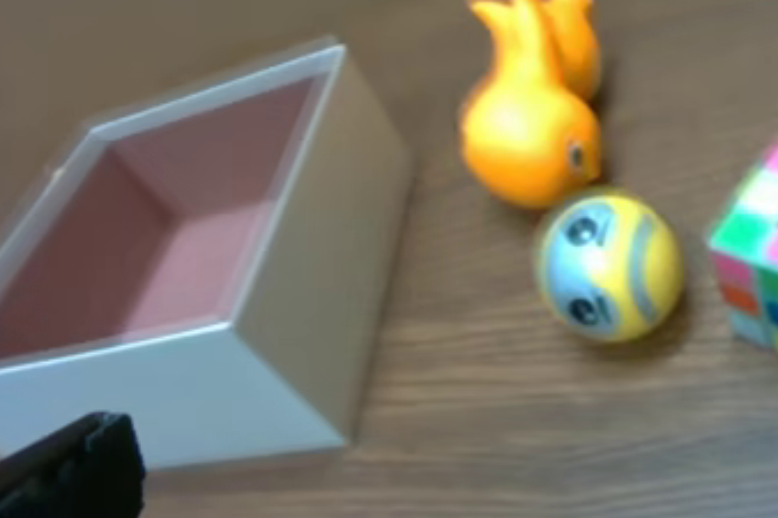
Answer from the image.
Prompt: Which way, left or right, should you tell someone standing in front of the camera and facing it to turn so the orange toy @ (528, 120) is straight ahead?
Response: Left.

Prompt: In the camera image, which side of the yellow ball, left or right, is the one farther from the gripper?
Response: Right.

Prompt: If one sentence says the orange toy is not left of centre and another says the orange toy is not right of centre, which sentence is correct, the first or the second?
Response: The first.

Prompt: To get the yellow ball closer to the gripper, should someone slide it left or right in the camera image?
Response: Left.

